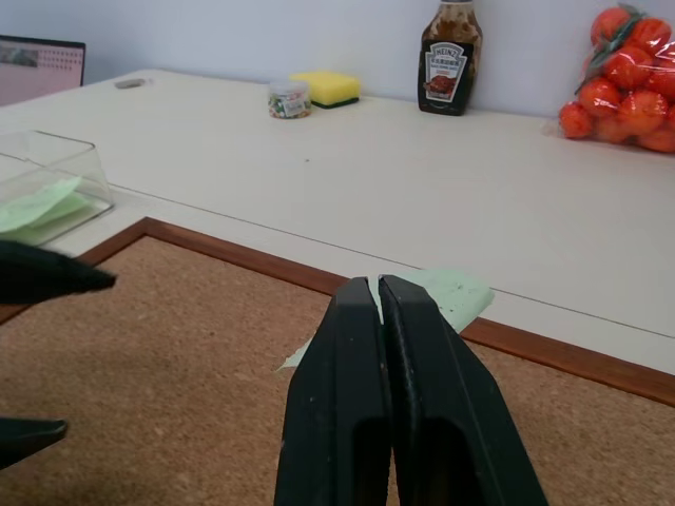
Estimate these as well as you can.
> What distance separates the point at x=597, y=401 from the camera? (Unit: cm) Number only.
18.6
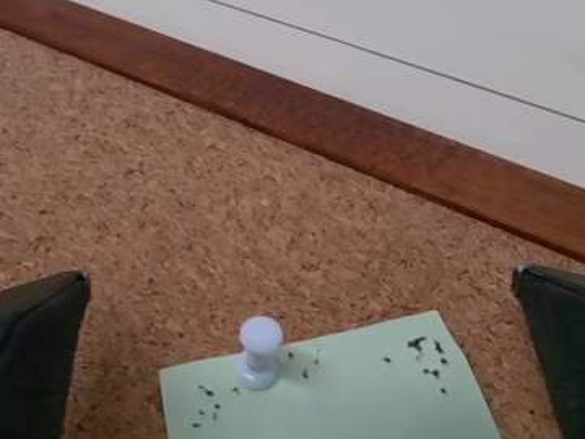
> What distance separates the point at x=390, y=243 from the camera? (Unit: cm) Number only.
13.3
